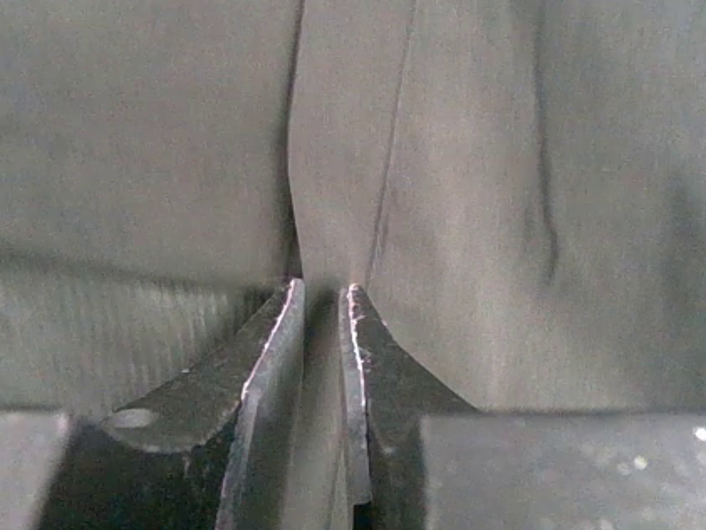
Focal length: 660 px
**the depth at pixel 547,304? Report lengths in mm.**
The depth is 157 mm.

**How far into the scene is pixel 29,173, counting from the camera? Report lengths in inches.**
5.4 in.

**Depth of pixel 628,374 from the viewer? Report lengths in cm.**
I'd estimate 16.1 cm.

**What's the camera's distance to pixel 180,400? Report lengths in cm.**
The camera is 8.4 cm from pixel 180,400.

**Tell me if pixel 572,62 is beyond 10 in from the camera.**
no

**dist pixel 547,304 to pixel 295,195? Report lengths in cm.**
I get 6.5 cm.

